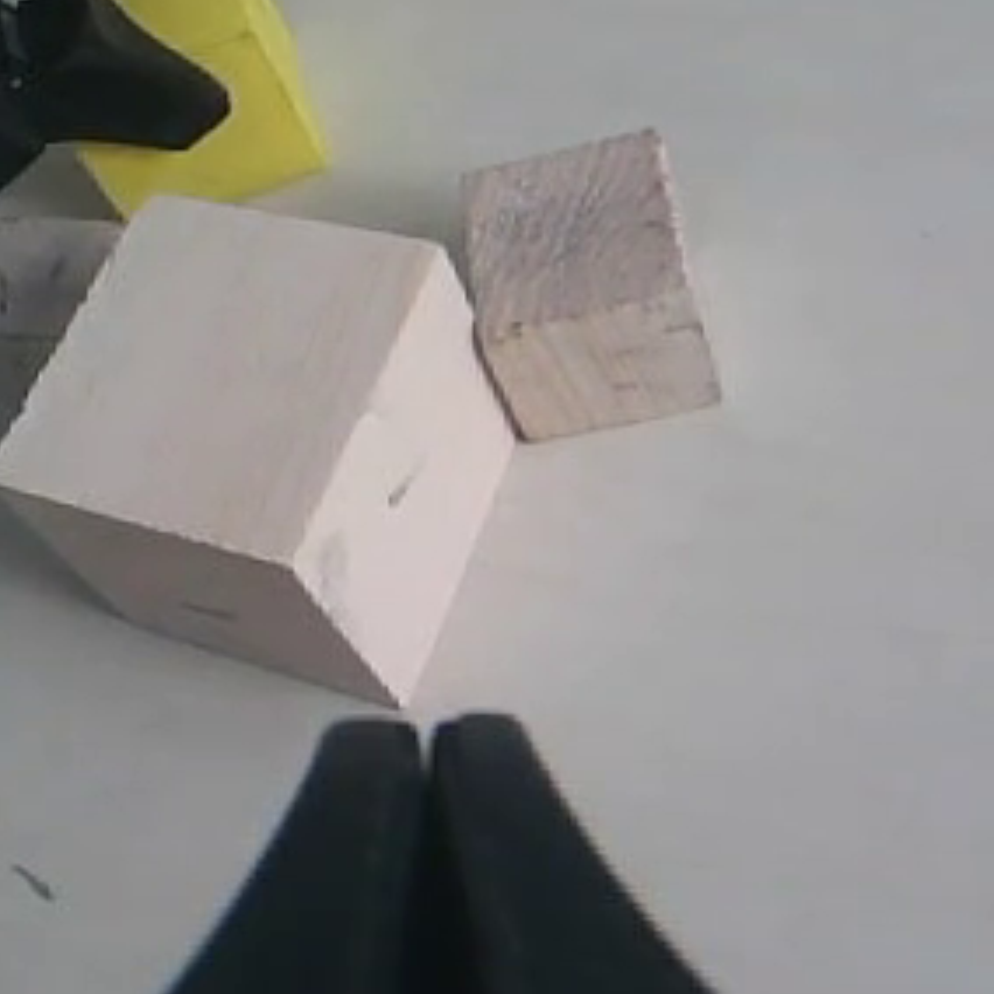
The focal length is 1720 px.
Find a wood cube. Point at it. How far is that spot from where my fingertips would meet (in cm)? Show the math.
Where the fingertips would meet: at (425, 847), depth ≈ 12.0 cm
Wood cube: at (257, 442), depth ≈ 35.9 cm
Ahead = object depth - fingertip depth = 35.9 - 12.0 = 23.9 cm
Right of the fingertips ≈ -3.2 cm
Down from the fingertips ≈ -1.7 cm
Total distance = √(ahead² + right² + down²) = √(23.9² + (-3.2)² + (-1.7)²) = 24.2 cm
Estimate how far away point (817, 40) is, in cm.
47.7
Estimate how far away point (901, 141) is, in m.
0.450
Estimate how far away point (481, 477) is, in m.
0.418
